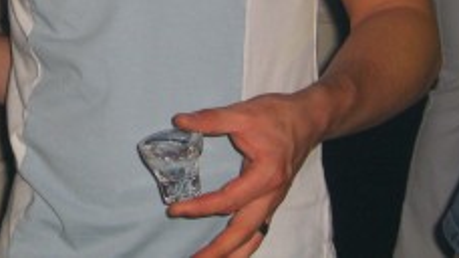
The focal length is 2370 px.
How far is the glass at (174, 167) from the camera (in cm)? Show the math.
Opposite edges: (170, 128), (170, 206)
True span ≈ 6.4 cm
Span in pixels = 206 - 128 = 78 px
Depth = focal length * true span / span in pixels = 2370 * 6.4 / 78 = 194.5 cm
